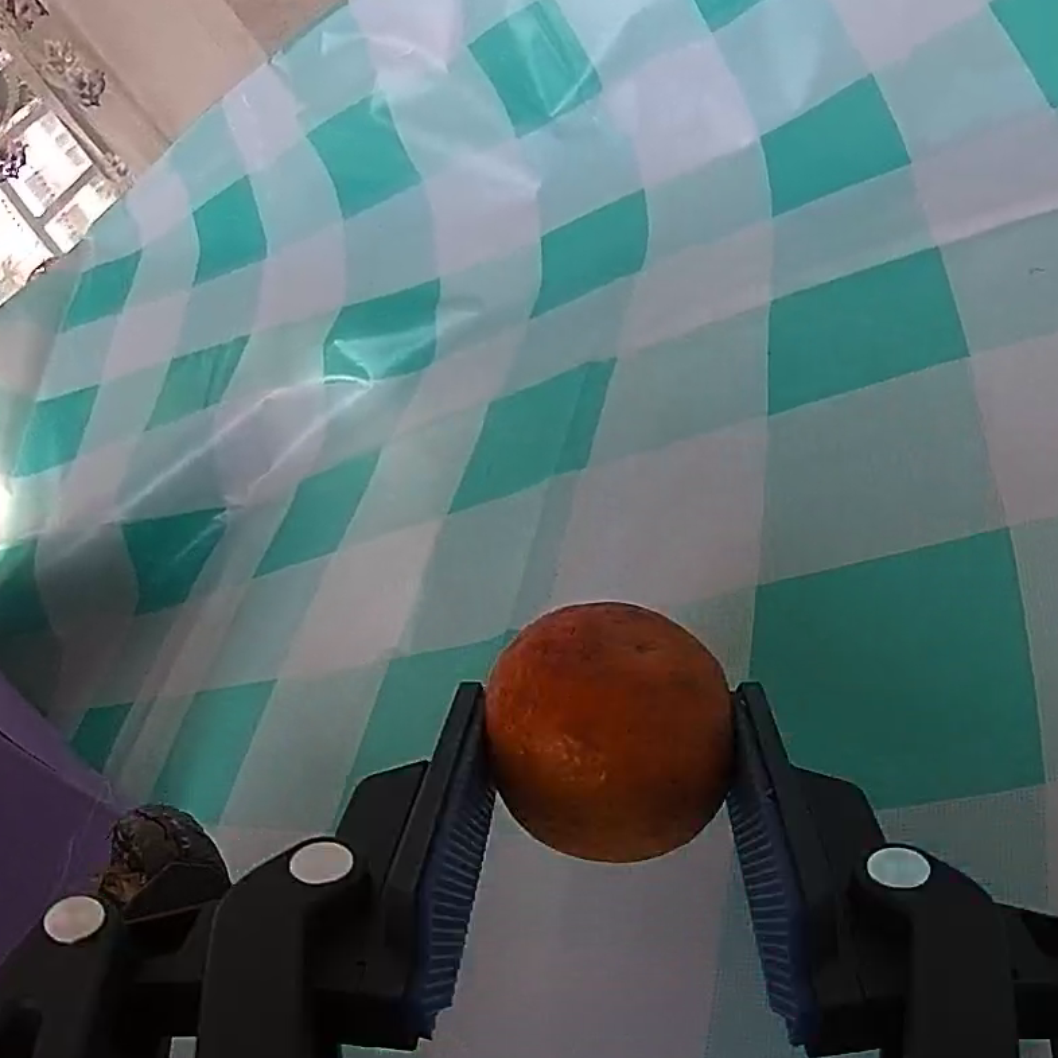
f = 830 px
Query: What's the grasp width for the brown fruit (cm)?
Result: 3.3
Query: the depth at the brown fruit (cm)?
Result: 10.3
